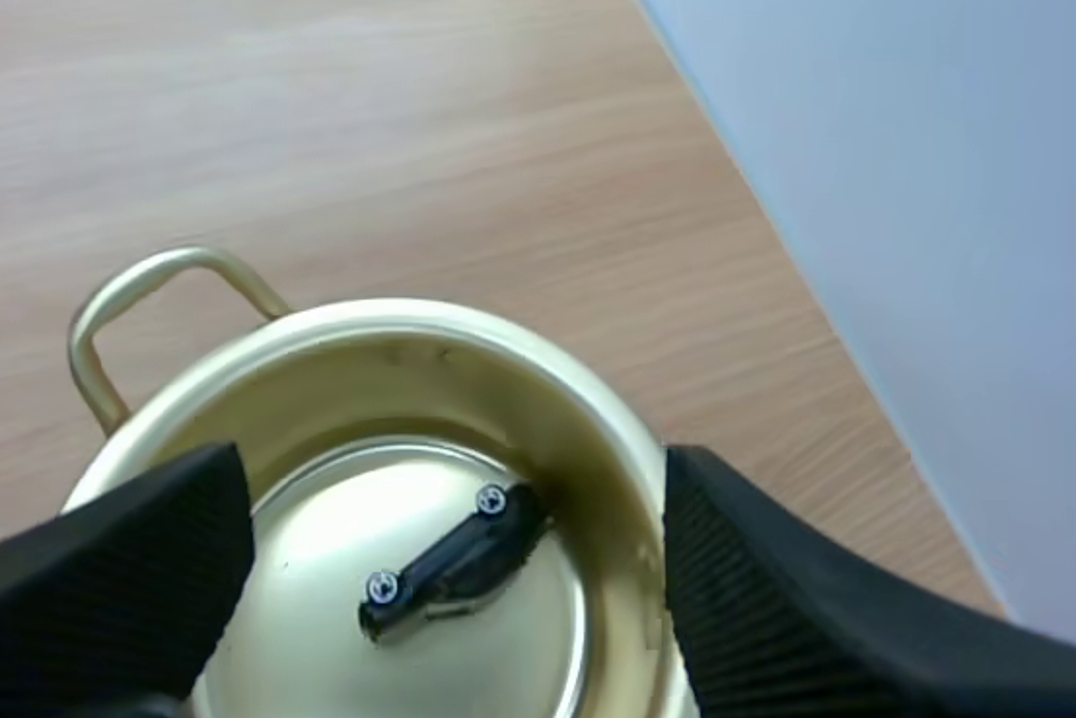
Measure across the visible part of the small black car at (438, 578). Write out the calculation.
Actual size ≈ 6.6 cm
Endpoints: (366, 635), (539, 500)
Size in pixels = √((539 − 366)² + (635 − 500)²) = 219 px
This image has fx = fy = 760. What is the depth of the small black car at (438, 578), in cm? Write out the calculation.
Depth = focal length × actual size / size in pixels = 760 × 6.6 / 219 = 22.9 cm
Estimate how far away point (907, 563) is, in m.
0.271
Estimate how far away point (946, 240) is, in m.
0.249
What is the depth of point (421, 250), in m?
0.315
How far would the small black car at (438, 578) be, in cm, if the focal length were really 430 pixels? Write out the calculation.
Depth = focal length × actual size / size in pixels = 430 × 6.6 / 219 = 13.0 cm
